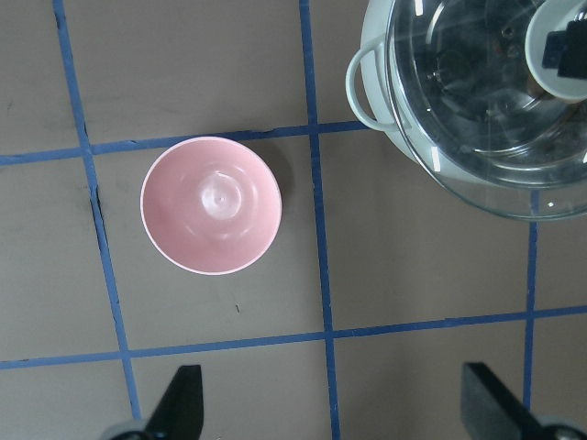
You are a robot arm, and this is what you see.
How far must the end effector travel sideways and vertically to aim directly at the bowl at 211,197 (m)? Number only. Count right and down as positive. [-0.102, -0.052]
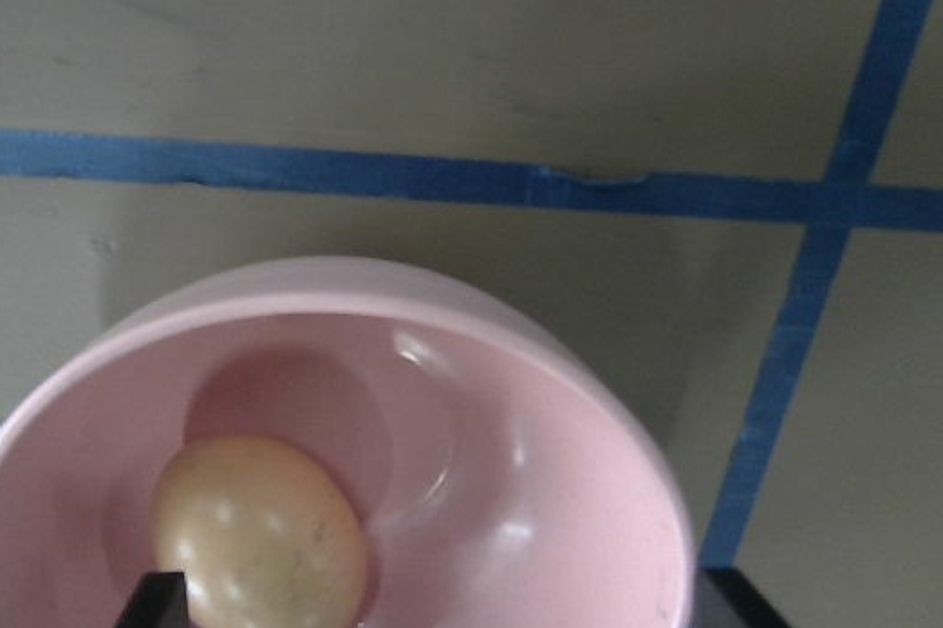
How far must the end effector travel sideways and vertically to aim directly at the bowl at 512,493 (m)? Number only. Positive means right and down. [0.020, -0.008]
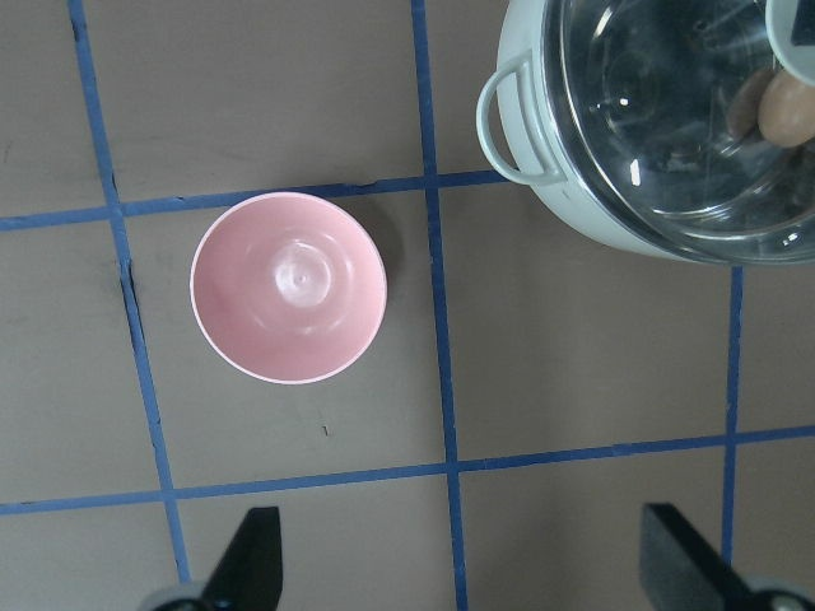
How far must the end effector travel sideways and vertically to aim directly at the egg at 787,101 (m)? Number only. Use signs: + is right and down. [0.229, -0.166]
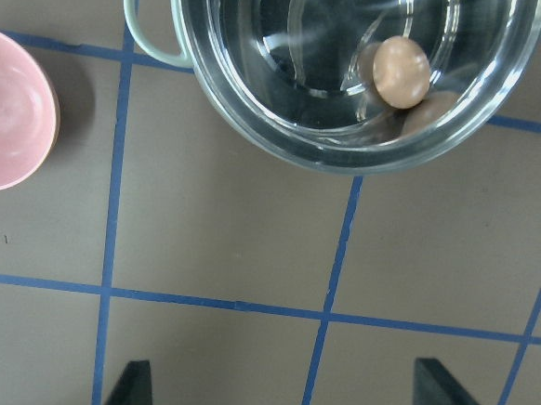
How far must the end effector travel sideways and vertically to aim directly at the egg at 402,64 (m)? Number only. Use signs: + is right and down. [0.110, -0.157]
